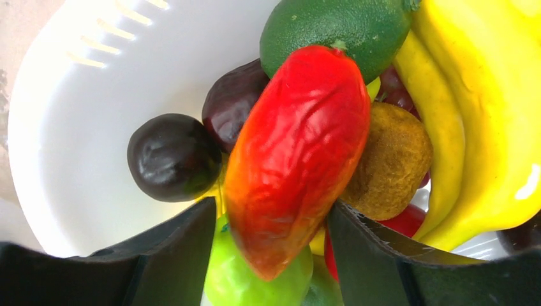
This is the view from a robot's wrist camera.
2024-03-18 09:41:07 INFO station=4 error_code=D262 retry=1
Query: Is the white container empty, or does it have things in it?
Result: It has things in it
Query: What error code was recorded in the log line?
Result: D262
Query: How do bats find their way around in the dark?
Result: Many bats use echolocation, making high-pitched calls and listening for the echoes.
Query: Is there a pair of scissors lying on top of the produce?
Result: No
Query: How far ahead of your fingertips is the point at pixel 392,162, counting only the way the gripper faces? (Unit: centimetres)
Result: 1.3
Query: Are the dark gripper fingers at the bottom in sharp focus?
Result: No, they look blurry
